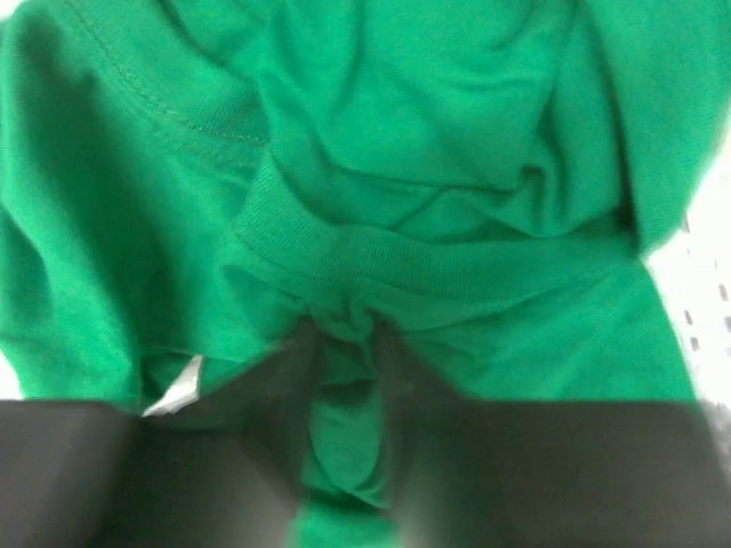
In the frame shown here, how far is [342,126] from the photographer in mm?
126

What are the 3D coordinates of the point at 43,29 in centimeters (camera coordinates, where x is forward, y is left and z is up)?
(12.0, 8.7, 6.8)

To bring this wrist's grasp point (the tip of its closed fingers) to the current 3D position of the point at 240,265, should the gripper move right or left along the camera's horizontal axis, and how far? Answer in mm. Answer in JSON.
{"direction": "left", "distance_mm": 32}

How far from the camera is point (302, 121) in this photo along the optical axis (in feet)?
0.41

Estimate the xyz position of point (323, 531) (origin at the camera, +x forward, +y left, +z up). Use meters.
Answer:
(0.159, 0.015, -0.090)

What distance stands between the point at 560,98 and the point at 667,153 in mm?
31

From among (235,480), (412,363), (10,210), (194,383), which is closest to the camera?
(235,480)

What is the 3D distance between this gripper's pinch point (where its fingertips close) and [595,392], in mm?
86

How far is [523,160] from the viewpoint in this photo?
0.408 ft

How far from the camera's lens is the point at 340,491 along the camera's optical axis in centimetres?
15.9

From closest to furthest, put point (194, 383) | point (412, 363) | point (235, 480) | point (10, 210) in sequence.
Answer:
point (235, 480)
point (412, 363)
point (10, 210)
point (194, 383)

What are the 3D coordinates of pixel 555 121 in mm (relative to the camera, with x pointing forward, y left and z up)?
(122, -52, 44)

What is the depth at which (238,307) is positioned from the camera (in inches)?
5.71

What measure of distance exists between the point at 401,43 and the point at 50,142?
0.335 feet

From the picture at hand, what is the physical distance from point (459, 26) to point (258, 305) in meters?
0.10

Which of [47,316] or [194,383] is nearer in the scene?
[47,316]

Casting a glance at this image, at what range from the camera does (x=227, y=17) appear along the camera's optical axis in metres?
0.12

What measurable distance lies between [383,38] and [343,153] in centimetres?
3.2

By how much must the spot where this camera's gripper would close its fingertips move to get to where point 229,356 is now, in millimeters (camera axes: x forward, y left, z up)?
(2, 40, -9)

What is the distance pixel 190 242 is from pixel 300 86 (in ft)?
0.20

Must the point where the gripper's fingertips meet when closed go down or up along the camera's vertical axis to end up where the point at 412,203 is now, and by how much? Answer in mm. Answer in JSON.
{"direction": "up", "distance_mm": 39}

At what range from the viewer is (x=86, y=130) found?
13.2cm

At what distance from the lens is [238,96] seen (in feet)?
0.41

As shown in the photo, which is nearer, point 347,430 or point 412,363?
point 412,363

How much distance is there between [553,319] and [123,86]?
0.15 m

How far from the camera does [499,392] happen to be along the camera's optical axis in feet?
0.48

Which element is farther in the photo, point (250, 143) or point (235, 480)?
point (250, 143)
